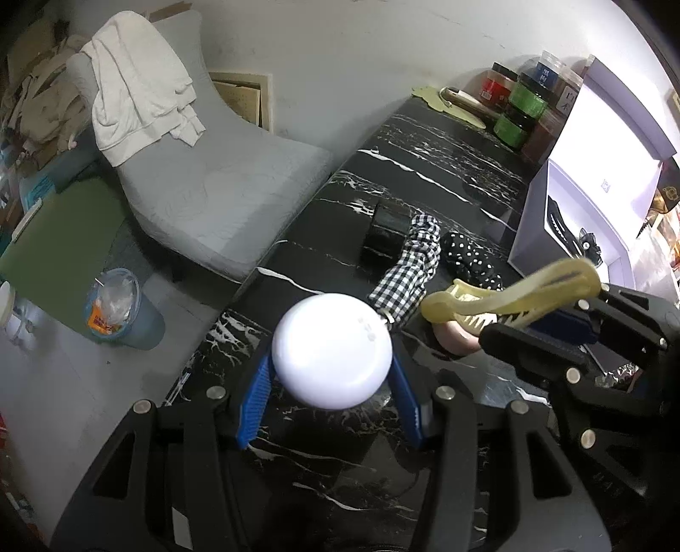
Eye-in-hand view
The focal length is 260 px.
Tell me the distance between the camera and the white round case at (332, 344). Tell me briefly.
That's 95 mm.
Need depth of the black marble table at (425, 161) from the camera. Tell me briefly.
It's 288 mm away.
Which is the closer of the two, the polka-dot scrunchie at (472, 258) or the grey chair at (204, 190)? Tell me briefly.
The polka-dot scrunchie, by the look of it.
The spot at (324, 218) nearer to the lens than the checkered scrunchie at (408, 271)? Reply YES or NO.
NO
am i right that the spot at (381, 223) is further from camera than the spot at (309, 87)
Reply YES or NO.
NO
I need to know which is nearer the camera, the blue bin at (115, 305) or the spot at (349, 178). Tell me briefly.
The spot at (349, 178) is closest.
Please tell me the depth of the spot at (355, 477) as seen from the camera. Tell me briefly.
Estimated at 121 mm.
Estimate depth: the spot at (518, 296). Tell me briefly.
100 mm or so.
